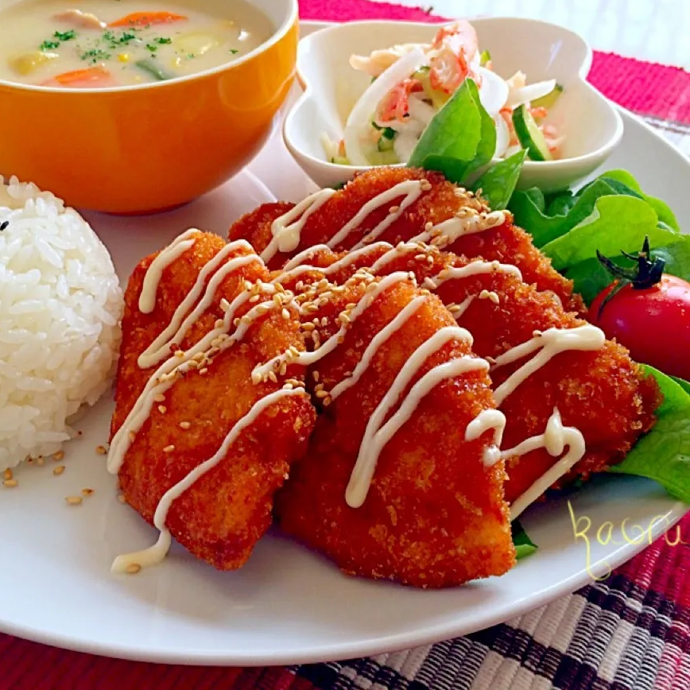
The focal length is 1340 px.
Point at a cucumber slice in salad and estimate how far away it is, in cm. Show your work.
Position in the image: (530, 134)
Edges: (516, 107), (543, 159)
Apparent size = √((543 - 516)² + (159 - 107)²) = 59 px
True size ≈ 1.8 cm
Distance from the camera = focal length × true size / apparent size = 1340 × 1.8 / 59 = 40.9 cm
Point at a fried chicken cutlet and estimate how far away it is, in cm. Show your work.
Position in the image: (505, 329)
Edges: (320, 246), (635, 440)
Apparent size = √((635 - 320)² + (440 - 246)²) = 370 px
True size ≈ 8.8 cm
Distance from the camera = focal length × true size / apparent size = 1340 × 8.8 / 370 = 31.9 cm
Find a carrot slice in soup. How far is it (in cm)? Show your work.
Position in the image: (145, 19)
Edges: (107, 25), (188, 17)
Apparent size = √((188 - 107)² + (25 - 17)²) = 81 px
True size ≈ 2.5 cm
Distance from the camera = focal length × true size / apparent size = 1340 × 2.5 / 81 = 41.4 cm
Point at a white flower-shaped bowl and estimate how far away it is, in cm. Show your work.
Position in the image: (506, 58)
Edges: (301, 82), (616, 110)
Apparent size = √((616 - 301)² + (110 - 82)²) = 316 px
True size ≈ 10.2 cm
Distance from the camera = focal length × true size / apparent size = 1340 × 10.2 / 316 = 43.3 cm
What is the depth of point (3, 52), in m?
0.401
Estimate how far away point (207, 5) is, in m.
0.424
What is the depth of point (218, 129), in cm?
38.2
